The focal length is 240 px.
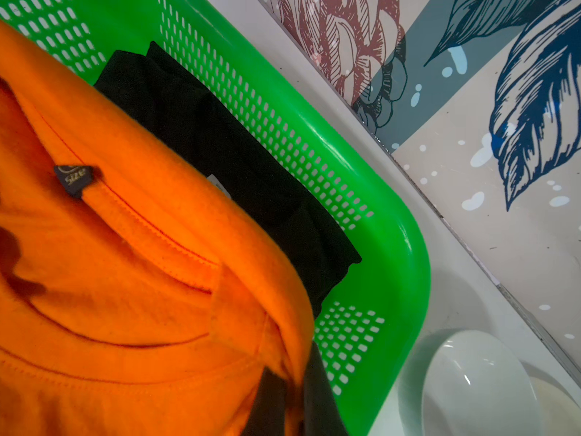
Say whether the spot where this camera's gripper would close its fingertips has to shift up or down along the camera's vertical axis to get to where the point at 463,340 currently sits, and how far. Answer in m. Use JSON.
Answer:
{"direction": "down", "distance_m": 0.048}

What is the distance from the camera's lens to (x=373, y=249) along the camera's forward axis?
0.652 ft

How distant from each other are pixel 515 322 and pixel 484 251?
86 mm

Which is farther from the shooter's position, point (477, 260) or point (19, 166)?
point (477, 260)

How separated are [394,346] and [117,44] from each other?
318 millimetres

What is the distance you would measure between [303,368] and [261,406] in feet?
0.056

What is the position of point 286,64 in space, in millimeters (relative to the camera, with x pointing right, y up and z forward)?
(-6, 189, 322)

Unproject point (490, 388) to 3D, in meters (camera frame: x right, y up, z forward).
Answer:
(0.182, -0.145, 0.223)

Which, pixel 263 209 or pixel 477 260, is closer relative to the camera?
pixel 263 209

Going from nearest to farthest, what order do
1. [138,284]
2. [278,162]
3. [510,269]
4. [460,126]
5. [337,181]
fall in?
[138,284], [337,181], [278,162], [460,126], [510,269]

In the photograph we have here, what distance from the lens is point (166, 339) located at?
11.2 centimetres

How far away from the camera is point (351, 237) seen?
0.692 ft

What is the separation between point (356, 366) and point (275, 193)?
136 millimetres

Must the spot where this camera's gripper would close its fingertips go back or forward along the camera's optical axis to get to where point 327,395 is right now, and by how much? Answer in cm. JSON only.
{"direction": "back", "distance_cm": 2.7}

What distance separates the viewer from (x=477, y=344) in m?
0.212

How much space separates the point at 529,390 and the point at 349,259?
0.593 ft

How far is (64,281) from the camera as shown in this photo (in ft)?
0.388

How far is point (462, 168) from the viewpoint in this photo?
0.299 m

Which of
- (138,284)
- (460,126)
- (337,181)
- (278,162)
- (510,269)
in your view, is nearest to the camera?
(138,284)

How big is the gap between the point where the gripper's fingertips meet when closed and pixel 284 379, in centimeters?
2.2

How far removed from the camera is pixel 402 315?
0.550 ft

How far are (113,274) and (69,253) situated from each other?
2.5 centimetres

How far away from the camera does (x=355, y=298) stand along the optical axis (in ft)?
0.647

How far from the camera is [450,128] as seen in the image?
0.285 metres

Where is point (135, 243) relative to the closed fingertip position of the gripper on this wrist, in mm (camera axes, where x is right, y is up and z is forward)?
(-72, 39, 17)

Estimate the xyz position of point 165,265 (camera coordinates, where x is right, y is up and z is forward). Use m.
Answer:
(-0.056, -0.020, 0.110)

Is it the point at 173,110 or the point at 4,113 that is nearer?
the point at 4,113
